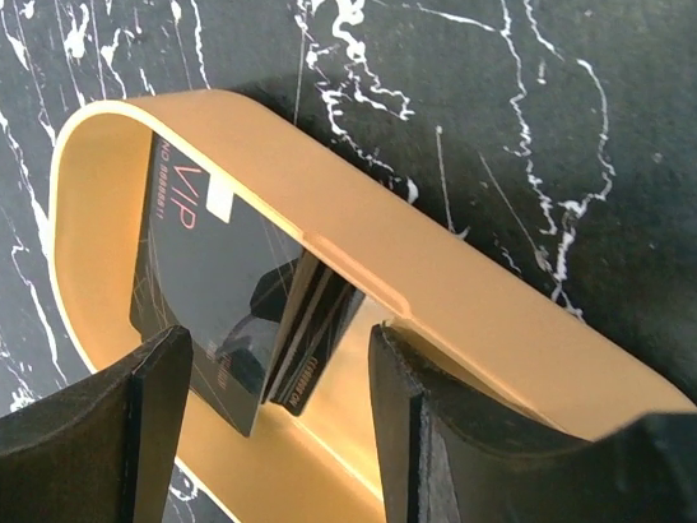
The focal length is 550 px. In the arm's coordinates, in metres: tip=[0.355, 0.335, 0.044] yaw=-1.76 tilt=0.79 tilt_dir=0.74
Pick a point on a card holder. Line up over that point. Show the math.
Card holder: pixel (489, 331)
Spot straight below the gripper: (281, 335)
Gap right in the image ≈ 0.056 m
Gap up in the image ≈ 0.025 m
Image right, in the arm's axes = (cos(yaw), sin(yaw)) = (cos(-1.76), sin(-1.76)) = (-0.188, -0.982)
Image up, in the arm's axes = (-sin(yaw), cos(yaw)) = (0.982, -0.188)
Move = gap right * image right + gap up * image up = 0.056 * (-0.188, -0.982) + 0.025 * (0.982, -0.188) = (0.014, -0.060) m
New position = tip + move = (0.355, 0.335) + (0.014, -0.060) = (0.369, 0.275) m
Distance to move = sqrt(0.014^2 + (-0.060)^2) = 0.062 m
Lined up before the move (within 0.02 m)? 0.062 >= 0.02, so no
